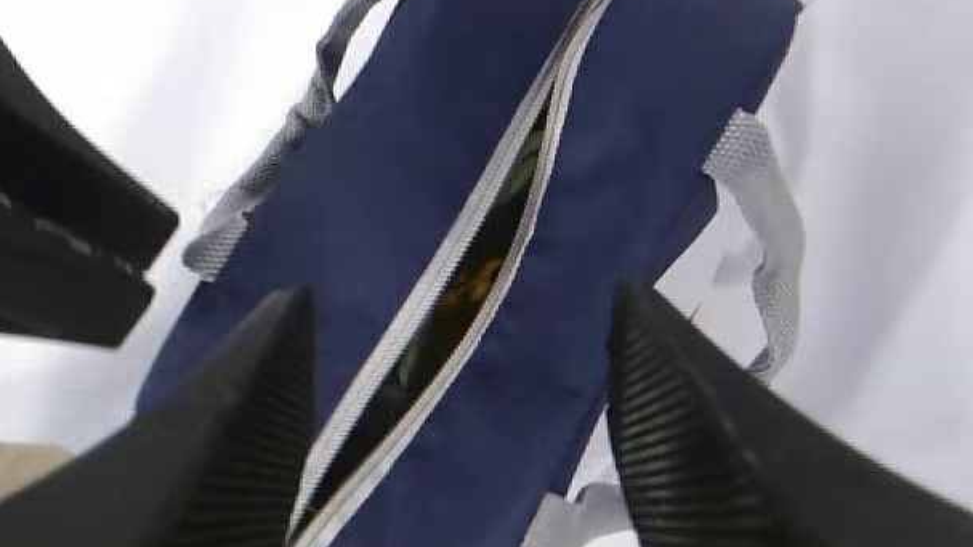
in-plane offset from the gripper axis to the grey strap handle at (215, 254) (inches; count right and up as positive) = [-2.8, -1.9]
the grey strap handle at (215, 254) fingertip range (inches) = 5.6
